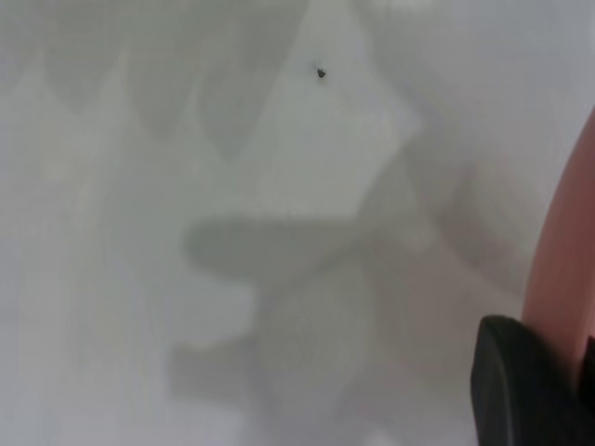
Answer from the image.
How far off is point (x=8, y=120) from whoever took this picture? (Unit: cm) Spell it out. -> twenty-eight centimetres
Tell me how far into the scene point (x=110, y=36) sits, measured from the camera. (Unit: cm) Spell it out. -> twenty-nine centimetres
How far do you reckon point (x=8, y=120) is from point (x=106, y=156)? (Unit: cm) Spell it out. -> five centimetres
